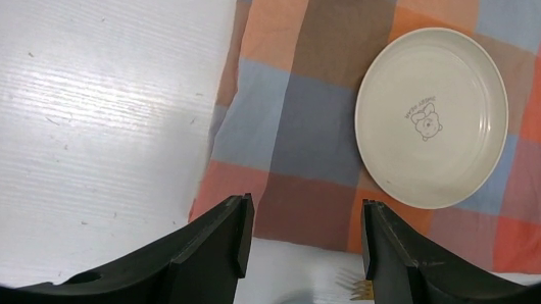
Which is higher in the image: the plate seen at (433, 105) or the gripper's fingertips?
the plate seen at (433, 105)
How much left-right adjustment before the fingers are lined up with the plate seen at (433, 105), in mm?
right 133
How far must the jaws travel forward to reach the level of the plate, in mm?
261
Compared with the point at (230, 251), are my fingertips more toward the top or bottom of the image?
top
